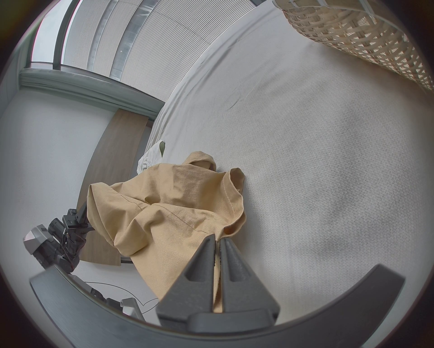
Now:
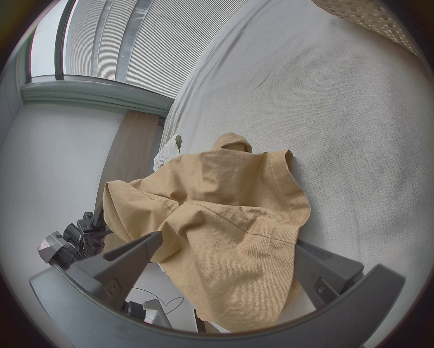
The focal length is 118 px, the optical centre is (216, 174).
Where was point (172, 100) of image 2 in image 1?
[162, 103]
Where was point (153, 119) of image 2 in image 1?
[142, 121]
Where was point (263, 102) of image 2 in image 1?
[230, 124]
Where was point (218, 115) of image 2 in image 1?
[196, 129]
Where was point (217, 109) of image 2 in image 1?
[196, 123]
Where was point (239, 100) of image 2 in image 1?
[213, 118]
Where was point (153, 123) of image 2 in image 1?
[142, 124]
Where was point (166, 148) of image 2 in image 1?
[150, 152]
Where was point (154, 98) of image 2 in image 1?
[145, 100]
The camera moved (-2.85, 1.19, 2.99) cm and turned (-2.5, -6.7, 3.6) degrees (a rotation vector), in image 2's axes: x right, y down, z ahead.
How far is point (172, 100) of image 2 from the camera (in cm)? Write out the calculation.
Match in image 1: (162, 103)
Lens distortion: too large to triangulate
Estimated depth: about 110.5 cm
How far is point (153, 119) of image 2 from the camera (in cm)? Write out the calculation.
Match in image 1: (142, 121)
Lens distortion: too large to triangulate
Estimated depth: about 117.8 cm
